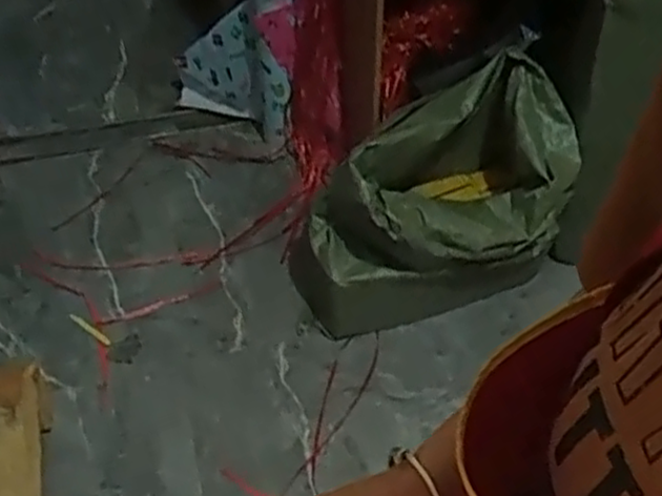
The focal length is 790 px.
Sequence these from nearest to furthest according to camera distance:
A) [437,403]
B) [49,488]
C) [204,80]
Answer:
[49,488] < [437,403] < [204,80]

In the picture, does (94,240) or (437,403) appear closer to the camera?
(437,403)

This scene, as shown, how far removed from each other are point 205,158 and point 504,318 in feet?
3.099

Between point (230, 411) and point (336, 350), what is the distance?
280mm

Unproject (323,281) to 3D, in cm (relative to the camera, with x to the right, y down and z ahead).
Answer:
(-1.7, 7.3, 172.9)

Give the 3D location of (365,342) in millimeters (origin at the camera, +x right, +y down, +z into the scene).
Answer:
(78, 213, 1782)

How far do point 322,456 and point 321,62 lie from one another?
3.758ft

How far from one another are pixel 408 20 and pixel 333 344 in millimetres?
789

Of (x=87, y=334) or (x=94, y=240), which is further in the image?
(x=94, y=240)

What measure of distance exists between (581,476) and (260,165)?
2.104 metres

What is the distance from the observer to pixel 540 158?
1721mm

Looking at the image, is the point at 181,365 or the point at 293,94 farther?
the point at 293,94

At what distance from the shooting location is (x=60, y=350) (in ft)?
5.567

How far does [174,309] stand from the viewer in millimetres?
1874

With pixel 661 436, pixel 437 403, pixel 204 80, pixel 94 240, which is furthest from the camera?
pixel 204 80

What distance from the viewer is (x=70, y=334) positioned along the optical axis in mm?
1735

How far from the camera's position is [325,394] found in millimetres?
1686

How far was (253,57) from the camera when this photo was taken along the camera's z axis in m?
2.189

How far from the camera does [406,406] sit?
1620mm

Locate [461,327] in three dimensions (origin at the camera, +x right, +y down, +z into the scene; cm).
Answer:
(30.3, 18.4, 181.5)

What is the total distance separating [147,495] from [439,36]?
1.265 m

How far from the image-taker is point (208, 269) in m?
1.974

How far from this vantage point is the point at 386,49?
1.866 metres
